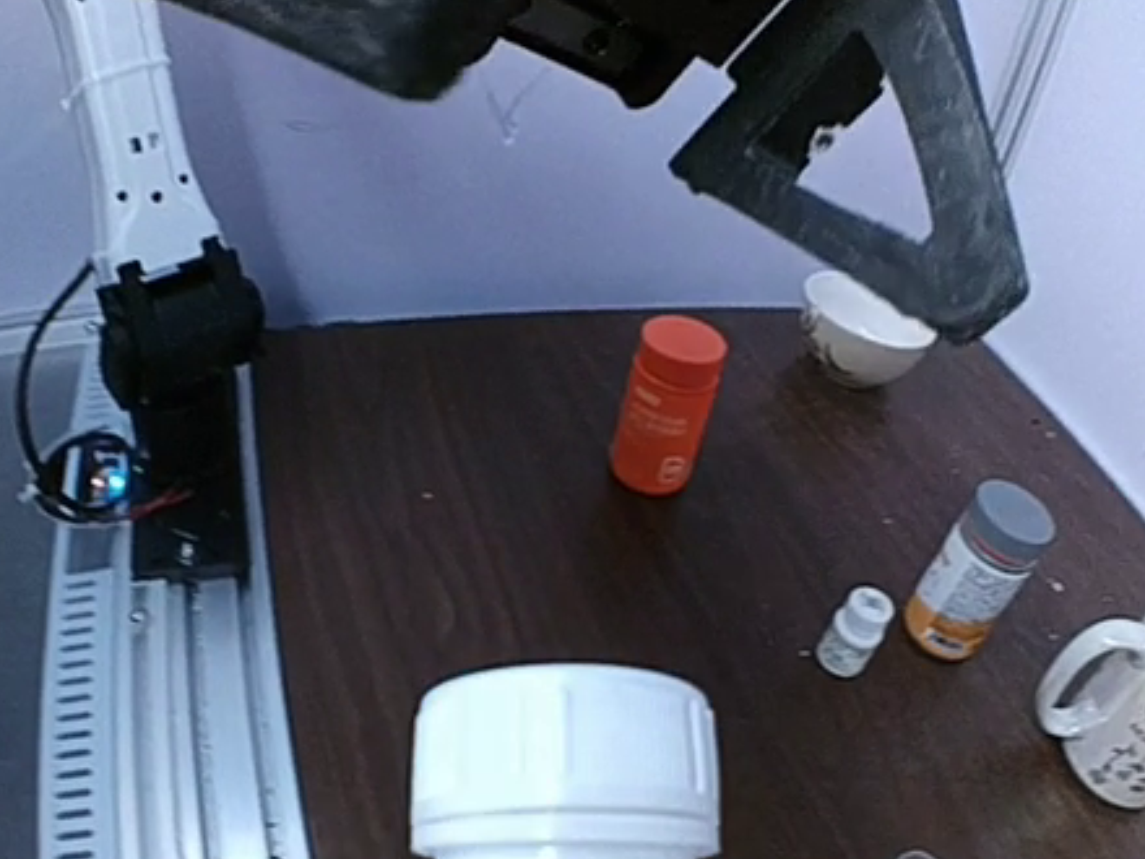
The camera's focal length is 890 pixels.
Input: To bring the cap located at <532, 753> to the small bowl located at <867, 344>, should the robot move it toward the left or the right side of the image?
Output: right
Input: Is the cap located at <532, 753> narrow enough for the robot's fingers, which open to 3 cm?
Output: Yes
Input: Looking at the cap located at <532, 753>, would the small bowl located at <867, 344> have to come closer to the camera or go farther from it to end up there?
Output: closer
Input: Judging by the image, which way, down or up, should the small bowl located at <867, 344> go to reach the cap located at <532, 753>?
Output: down
